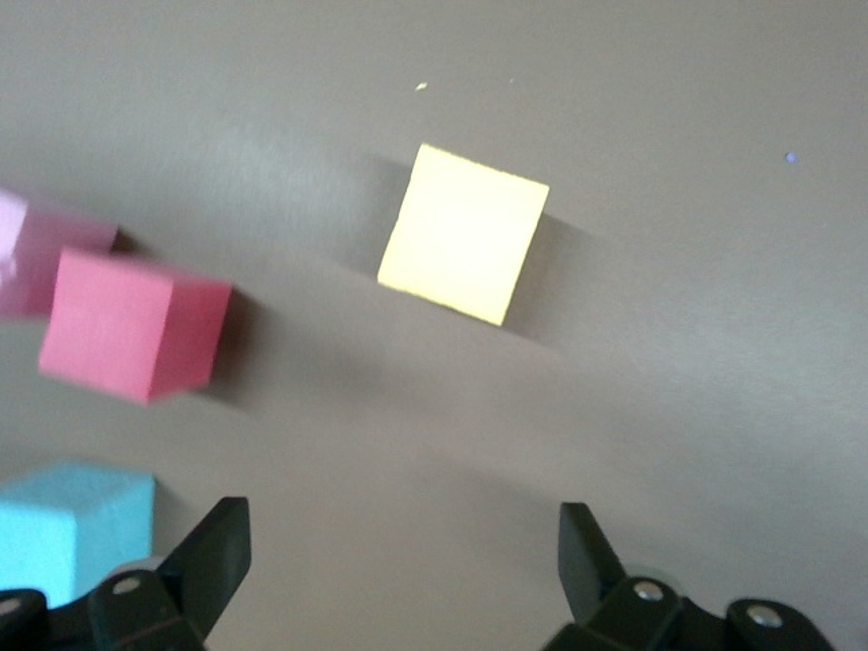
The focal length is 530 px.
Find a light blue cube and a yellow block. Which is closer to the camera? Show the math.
Light blue cube: pixel (76, 521), depth: about 26.0 cm
Yellow block: pixel (468, 217), depth: about 23.1 cm
Depths: 23.1 < 26.0
Closer to the camera: yellow block
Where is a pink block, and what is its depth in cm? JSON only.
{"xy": [133, 324], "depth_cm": 25.1}
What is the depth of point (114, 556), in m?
0.29
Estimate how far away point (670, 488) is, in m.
0.29
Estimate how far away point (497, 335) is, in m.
0.29
